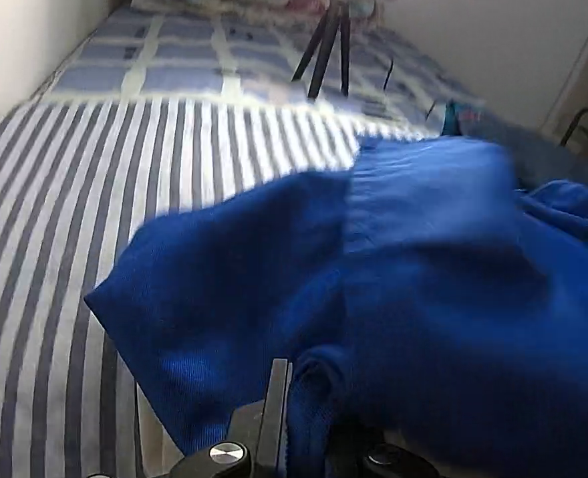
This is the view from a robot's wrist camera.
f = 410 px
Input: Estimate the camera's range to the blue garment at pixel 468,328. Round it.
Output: Looks like 9 cm.
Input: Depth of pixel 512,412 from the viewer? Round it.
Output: It's about 8 cm away.
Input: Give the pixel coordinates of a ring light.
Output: I can't tell, because I don't see any ring light.
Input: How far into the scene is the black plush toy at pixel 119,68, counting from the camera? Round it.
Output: I don't see any black plush toy in this image.
